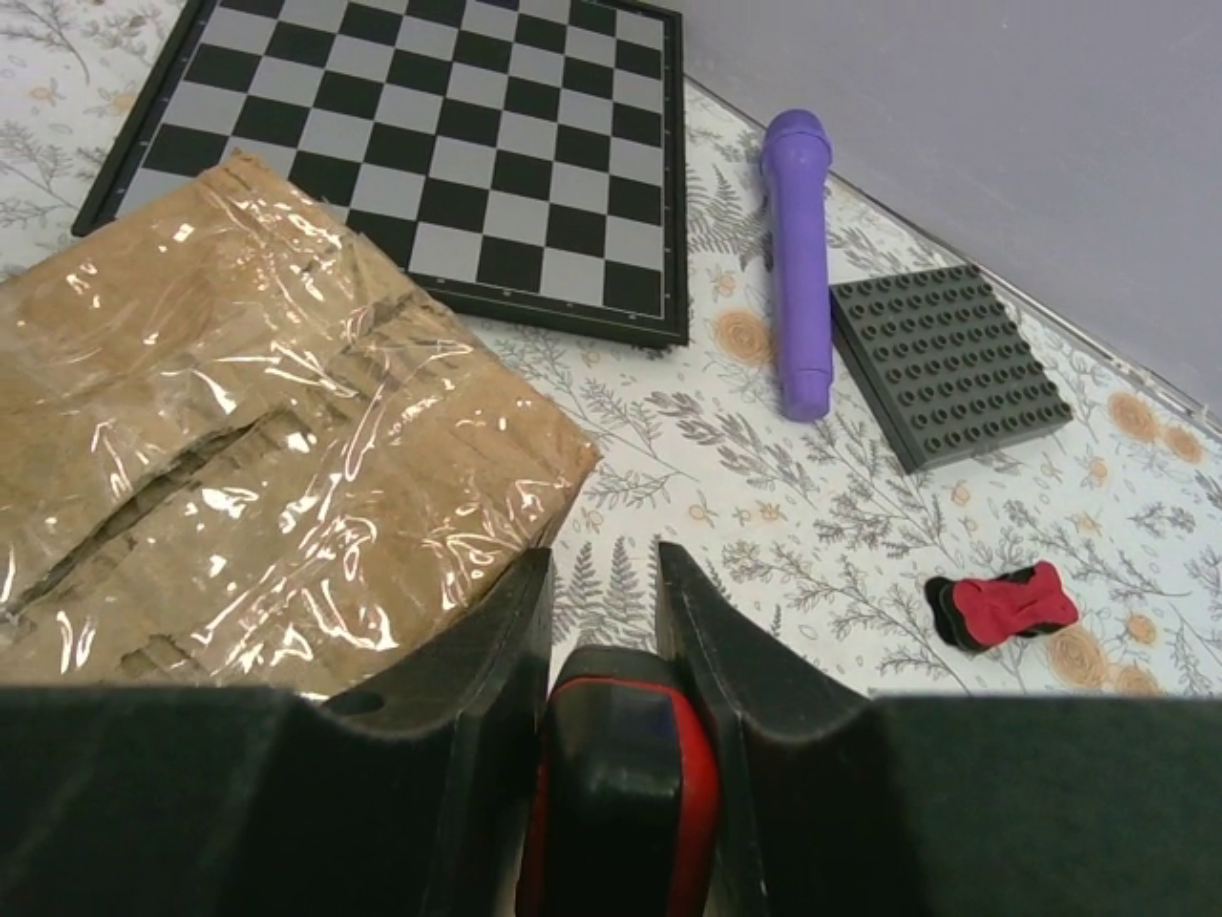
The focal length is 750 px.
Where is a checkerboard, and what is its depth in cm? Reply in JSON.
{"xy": [493, 138], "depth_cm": 45.9}
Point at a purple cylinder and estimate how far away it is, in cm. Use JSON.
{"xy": [795, 157], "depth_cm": 49.4}
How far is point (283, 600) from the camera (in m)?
0.120
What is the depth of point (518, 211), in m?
0.436
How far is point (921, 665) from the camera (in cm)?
39.0
